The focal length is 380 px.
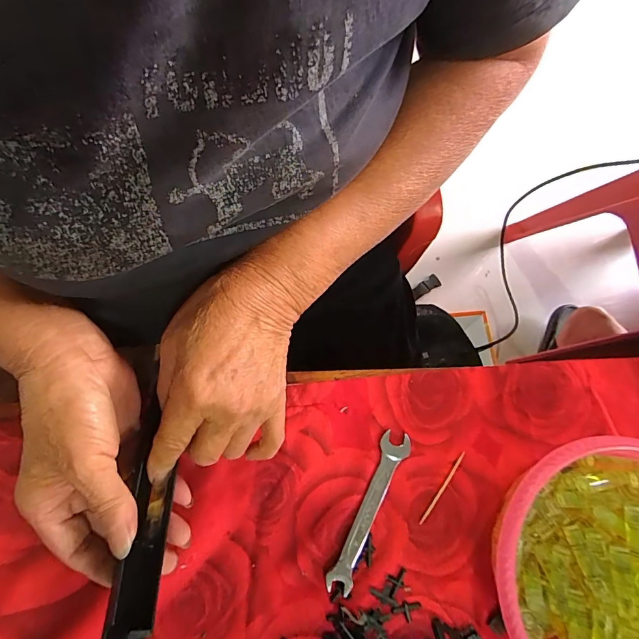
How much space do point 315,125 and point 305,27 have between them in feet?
0.174

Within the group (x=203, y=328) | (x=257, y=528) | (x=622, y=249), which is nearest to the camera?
(x=203, y=328)

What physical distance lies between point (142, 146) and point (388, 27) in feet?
0.395

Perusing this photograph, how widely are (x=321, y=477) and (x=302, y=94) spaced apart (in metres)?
0.254

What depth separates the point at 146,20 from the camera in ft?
0.376

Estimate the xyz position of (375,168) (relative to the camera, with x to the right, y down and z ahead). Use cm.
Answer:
(3.4, -9.4, 23.7)

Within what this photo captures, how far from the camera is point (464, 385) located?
31.6 centimetres

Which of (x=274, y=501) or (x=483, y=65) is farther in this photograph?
(x=274, y=501)

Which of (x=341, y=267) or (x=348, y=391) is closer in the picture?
(x=341, y=267)

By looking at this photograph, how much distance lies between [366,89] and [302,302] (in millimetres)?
126

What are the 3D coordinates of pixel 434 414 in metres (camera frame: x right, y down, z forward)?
(0.088, 0.073, 0.310)

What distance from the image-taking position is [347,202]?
0.236m

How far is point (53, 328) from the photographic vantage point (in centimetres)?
22.0

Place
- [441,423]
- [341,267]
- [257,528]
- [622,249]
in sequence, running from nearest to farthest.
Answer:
[341,267], [257,528], [441,423], [622,249]

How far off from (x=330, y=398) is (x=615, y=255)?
2.888 feet

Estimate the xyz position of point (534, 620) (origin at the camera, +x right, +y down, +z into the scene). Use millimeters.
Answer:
(128, 182, 251)

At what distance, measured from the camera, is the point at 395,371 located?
0.314 metres

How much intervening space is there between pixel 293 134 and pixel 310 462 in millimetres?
228

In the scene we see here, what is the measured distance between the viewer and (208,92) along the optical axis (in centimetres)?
15.2

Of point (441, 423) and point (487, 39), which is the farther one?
point (441, 423)

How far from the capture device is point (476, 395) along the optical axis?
1.036 feet

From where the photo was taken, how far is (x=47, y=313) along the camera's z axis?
225mm

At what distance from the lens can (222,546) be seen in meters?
0.277
